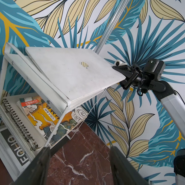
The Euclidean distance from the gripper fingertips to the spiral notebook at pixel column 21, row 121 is 26.2 cm.
